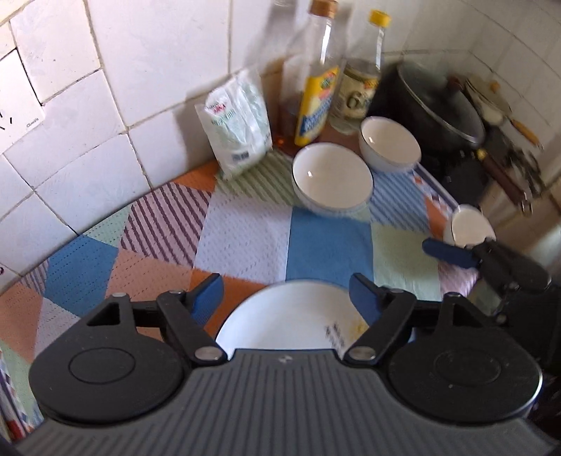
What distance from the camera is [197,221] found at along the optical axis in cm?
35.8

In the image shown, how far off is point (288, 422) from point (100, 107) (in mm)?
313

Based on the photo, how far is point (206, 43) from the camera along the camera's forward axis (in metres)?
0.242

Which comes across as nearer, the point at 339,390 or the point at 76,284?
the point at 339,390

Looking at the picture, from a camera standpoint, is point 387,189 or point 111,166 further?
point 387,189

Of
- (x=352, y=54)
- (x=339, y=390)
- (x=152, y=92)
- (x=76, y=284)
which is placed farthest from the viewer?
(x=352, y=54)

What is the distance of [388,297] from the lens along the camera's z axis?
0.324ft

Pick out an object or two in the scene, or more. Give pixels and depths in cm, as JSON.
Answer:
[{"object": "patchwork cloth", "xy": [245, 239], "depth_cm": 35.4}, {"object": "plate", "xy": [291, 316], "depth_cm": 29.8}]

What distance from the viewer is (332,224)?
1.249ft

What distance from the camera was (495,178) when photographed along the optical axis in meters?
0.358

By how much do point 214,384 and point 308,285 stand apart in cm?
24.2

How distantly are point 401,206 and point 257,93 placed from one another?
0.291 meters

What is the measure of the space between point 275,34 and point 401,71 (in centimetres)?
31.1

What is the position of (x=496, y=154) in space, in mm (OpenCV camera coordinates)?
(737, -229, 669)

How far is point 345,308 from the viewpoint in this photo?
288 millimetres

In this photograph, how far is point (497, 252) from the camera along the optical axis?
19.7 centimetres

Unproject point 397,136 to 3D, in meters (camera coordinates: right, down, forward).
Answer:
(0.208, -0.155, 0.437)

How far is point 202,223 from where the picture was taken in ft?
1.172
